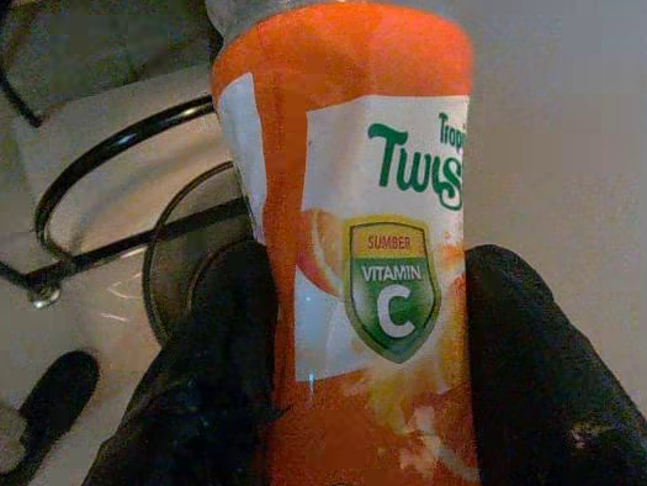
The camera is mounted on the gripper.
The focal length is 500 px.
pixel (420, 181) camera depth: 8.1 cm.
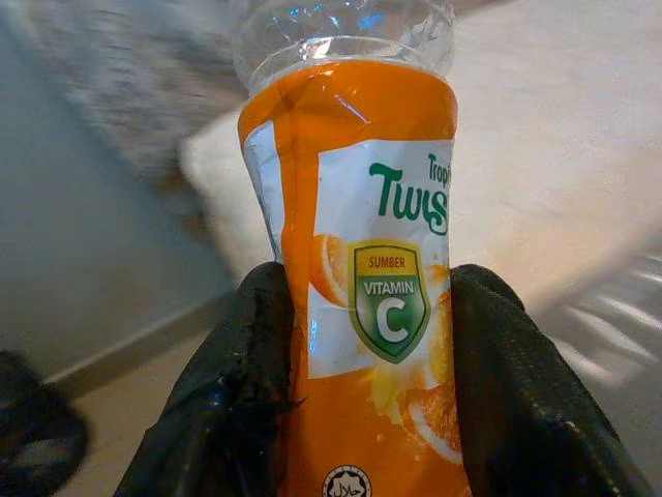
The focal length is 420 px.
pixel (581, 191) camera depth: 33.6 cm.
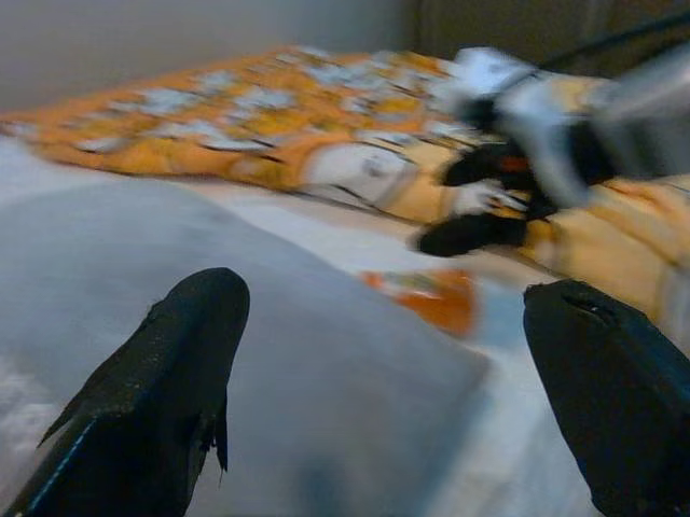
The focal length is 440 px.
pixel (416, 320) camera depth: 28.4 cm.
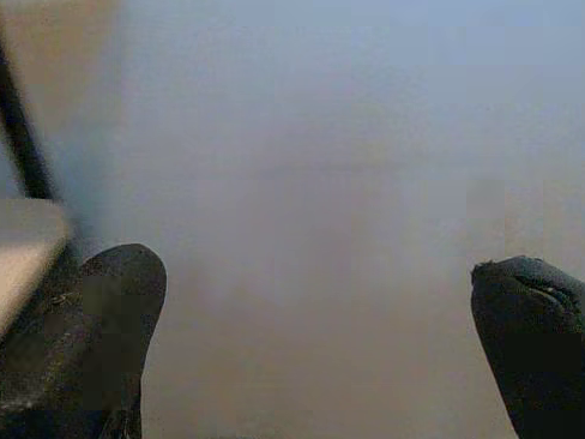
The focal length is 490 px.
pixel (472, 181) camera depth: 50.4 cm.
